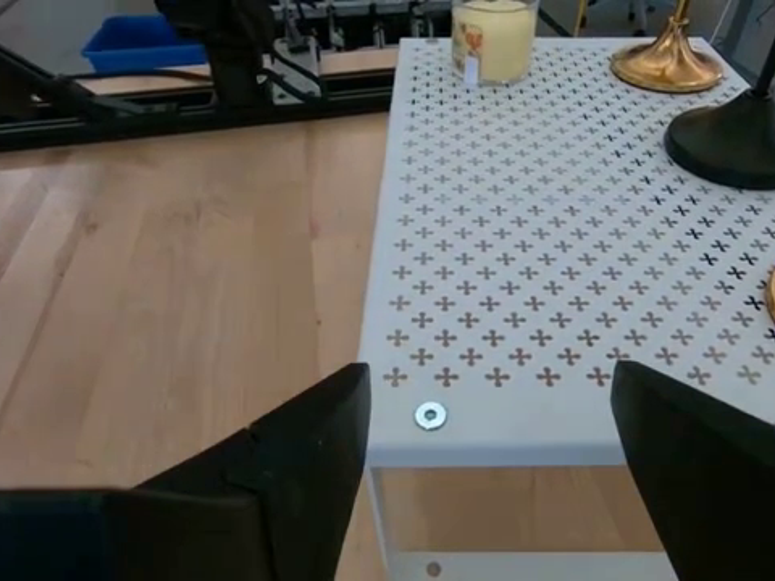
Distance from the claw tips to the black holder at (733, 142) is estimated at 20.0 cm.
